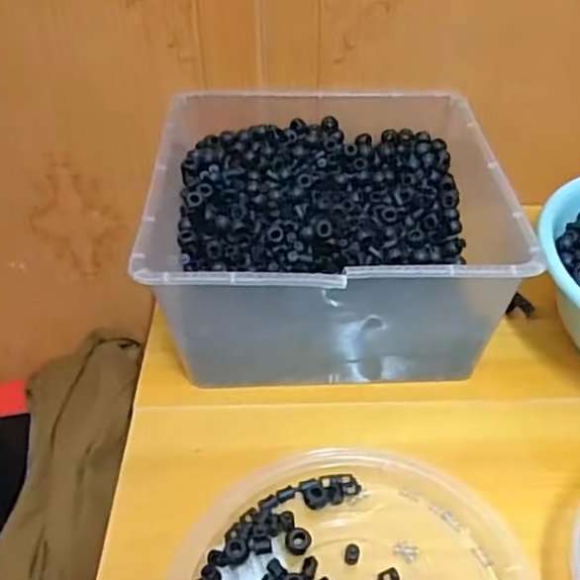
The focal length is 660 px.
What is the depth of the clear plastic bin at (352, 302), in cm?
60.5
